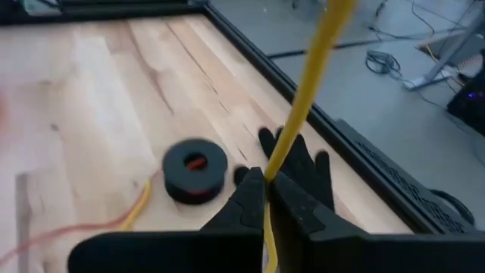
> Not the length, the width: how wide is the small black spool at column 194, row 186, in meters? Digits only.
0.061
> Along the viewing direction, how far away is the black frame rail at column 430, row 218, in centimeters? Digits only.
27.4
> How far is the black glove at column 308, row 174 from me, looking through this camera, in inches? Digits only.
11.6
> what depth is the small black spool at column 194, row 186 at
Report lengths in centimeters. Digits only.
23.9
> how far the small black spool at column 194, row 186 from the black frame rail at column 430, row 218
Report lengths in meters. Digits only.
0.264
